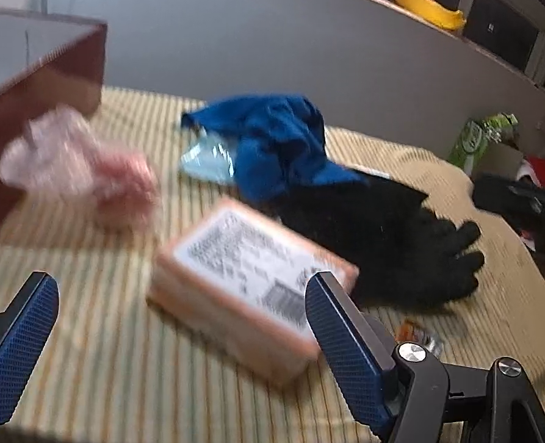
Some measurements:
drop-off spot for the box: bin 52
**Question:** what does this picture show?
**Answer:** a tabletop with a striped covering and a few scattered items, including a small box, a blue cloth and some crinkled plastic, seen past dark gripper fingers.

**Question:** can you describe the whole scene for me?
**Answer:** a small orange-pink box with a white top sits on a beige striped surface, with dark gripper fingers in the foreground. behind it are a crumpled blue cloth and a black fabric item, and a crinkled reddish plastic bag lies off to the left. a plain grey wall fills the background.

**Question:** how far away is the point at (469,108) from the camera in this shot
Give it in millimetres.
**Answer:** From the viewpoint of this photo, the point at (469,108) is 962 millimeters away.

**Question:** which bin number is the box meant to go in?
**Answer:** the box should go in bin 52.

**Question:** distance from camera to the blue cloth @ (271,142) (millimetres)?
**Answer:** The range from the camera to the blue cloth @ (271,142) is 349 millimeters.

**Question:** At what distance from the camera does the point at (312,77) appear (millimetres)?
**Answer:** From where the picture was taken, the point at (312,77) is about 822 millimeters away.

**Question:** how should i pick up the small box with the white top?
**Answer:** gently, by its sides

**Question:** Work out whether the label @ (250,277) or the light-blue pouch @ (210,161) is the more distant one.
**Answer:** Given the label @ (250,277) and the light-blue pouch @ (210,161), the farther one from the lens is the light-blue pouch.

